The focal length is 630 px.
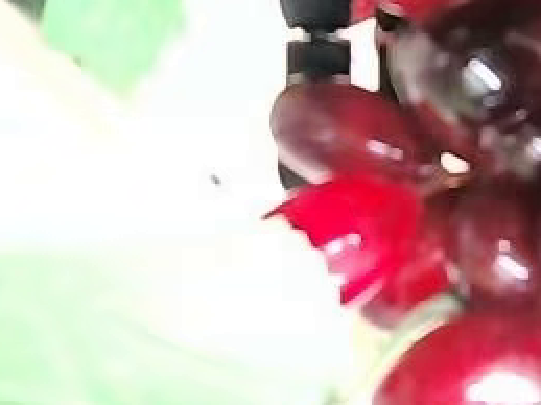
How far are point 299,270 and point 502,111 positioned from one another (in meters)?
0.032

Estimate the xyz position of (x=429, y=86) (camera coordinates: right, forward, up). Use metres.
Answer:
(0.019, 0.075, 0.014)

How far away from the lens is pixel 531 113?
0.070 meters

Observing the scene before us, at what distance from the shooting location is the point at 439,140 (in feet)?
0.265

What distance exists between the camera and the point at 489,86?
0.069 meters

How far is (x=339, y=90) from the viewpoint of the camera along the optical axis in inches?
3.53

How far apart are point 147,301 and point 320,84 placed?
17.7 centimetres

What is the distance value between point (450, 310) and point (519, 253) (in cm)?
1.3

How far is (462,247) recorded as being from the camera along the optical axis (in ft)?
0.250

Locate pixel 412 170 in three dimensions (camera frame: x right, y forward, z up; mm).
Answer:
(19, 84, 4)

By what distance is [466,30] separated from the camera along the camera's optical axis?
7.0 centimetres

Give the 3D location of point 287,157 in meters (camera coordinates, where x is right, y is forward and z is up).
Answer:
(0.002, 0.096, 0.007)

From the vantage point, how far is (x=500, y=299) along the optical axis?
0.074 m

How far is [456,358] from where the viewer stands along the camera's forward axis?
0.243 feet

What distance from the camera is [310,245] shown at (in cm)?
8.1
